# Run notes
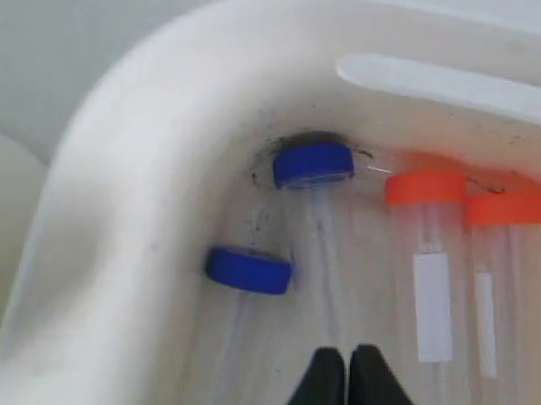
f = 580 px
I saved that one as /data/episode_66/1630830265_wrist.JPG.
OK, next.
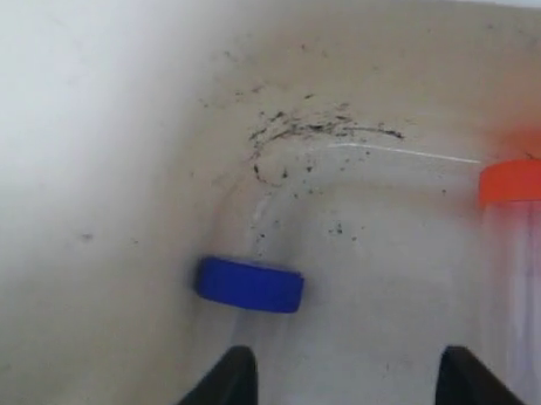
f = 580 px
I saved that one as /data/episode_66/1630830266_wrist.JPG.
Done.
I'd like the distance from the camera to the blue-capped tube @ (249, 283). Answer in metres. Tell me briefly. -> The camera is separated from the blue-capped tube @ (249, 283) by 0.194m.
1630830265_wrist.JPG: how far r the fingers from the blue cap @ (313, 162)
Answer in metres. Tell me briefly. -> Straight-line range from the fingertips to the blue cap @ (313, 162): 0.126m.
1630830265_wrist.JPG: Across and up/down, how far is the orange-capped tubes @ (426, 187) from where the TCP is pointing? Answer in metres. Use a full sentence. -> Aligning the claw with the orange-capped tubes @ (426, 187) in the tool frame takes 0.033m to the right and 0.006m up.
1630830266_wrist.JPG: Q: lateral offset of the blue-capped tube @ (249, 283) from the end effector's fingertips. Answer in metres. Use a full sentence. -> Lining my fingers up with the blue-capped tube @ (249, 283) takes a sideways move of 0.033m to the left.
